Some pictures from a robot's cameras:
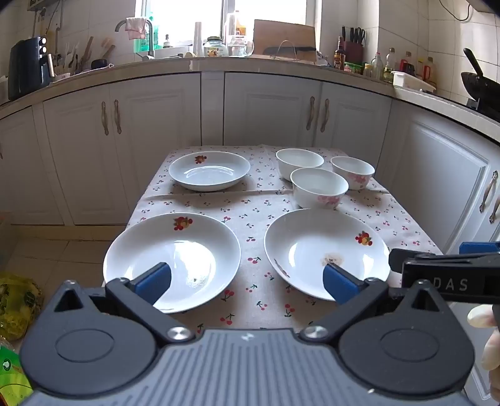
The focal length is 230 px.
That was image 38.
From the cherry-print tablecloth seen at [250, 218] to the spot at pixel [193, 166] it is 241mm.
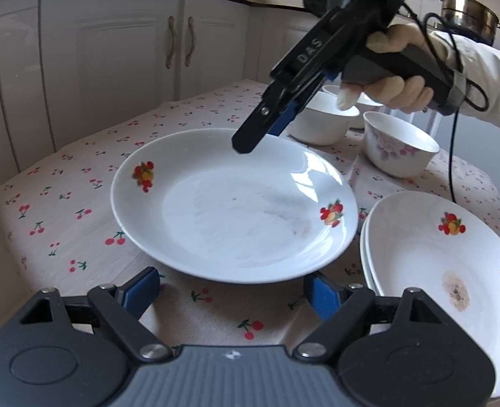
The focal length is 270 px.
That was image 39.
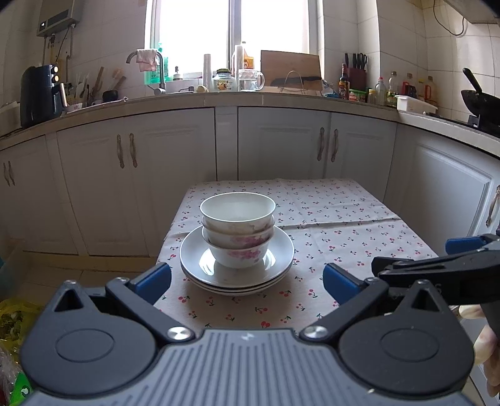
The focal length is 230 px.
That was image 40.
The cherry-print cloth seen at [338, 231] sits 485mm from the camera.
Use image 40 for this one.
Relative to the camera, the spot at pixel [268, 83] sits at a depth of 1149mm.
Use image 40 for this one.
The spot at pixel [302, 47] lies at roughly 1245mm from the camera.
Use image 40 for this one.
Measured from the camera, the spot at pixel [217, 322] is 288mm away.
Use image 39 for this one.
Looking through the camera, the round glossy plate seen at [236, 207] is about 213mm away.
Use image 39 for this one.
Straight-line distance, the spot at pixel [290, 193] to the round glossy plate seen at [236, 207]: 51mm.
